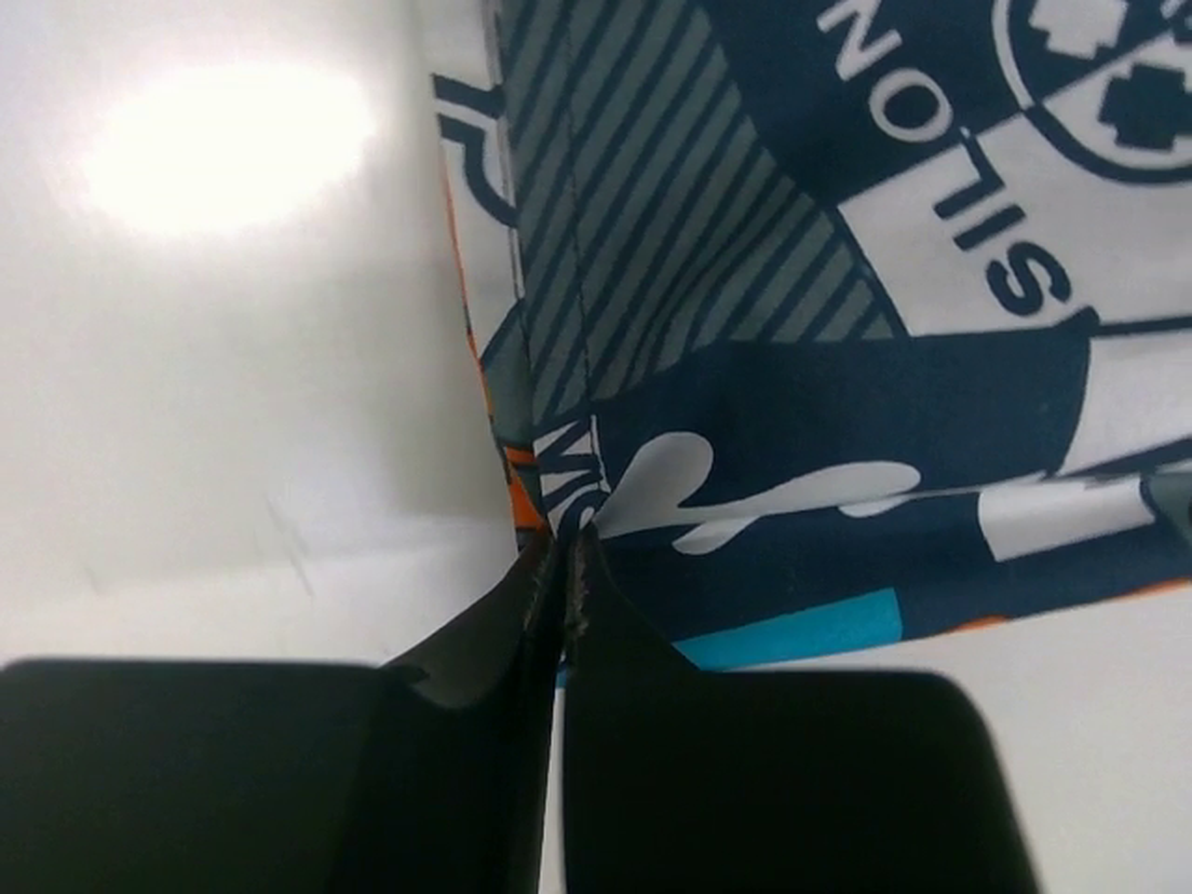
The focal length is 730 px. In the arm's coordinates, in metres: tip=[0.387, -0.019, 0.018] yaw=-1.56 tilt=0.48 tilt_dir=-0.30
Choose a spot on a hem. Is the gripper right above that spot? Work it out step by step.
Hem: at (561, 505)
Going straight down, the gripper lands at: (566, 535)
Gap right in the image ≈ -0.002 m
Gap up in the image ≈ 0.009 m
Image right, in the arm's axes = (cos(yaw), sin(yaw)) = (cos(-1.56), sin(-1.56)) = (0.011, -1.000)
Image up, in the arm's axes = (-sin(yaw), cos(yaw)) = (1.000, 0.011)
Move = gap right × image right + gap up × image up = -0.002 × (0.011, -1.000) + 0.009 × (1.000, 0.011) = (0.009, 0.002) m
Target = tip + move = (0.387, -0.019) + (0.009, 0.002) = (0.396, -0.017) m
Distance to move = √(0.009² + 0.002²) = 0.009 m
Lined up (within 0.02 m)? 0.009 < 0.02, so yes
